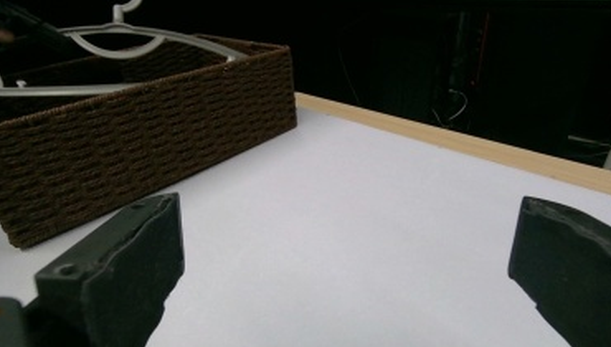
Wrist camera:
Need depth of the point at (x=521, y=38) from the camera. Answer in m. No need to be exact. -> Depth: 1.36 m.
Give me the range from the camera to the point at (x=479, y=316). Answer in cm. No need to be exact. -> That's 25 cm.
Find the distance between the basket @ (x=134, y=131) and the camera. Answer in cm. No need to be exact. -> Its depth is about 39 cm.
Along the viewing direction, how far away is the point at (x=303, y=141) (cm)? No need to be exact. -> It's 51 cm away.
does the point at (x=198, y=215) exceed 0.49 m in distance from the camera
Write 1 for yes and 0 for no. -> 0
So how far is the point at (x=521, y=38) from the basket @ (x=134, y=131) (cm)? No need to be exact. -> About 147 cm, straight-line.
